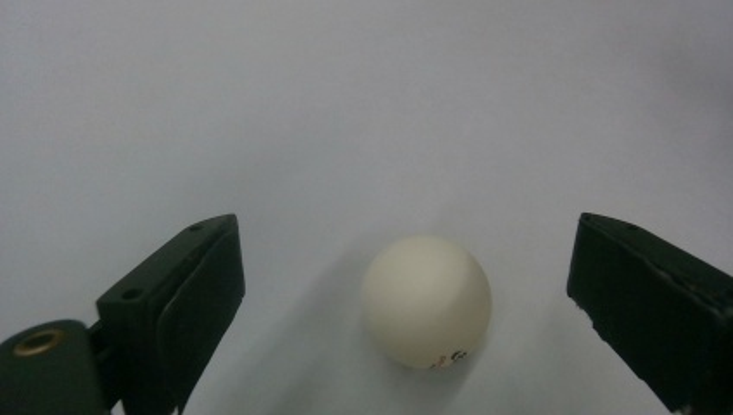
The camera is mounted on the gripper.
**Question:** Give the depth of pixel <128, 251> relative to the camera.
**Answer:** 14.4 centimetres

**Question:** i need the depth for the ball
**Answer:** 10.4 centimetres

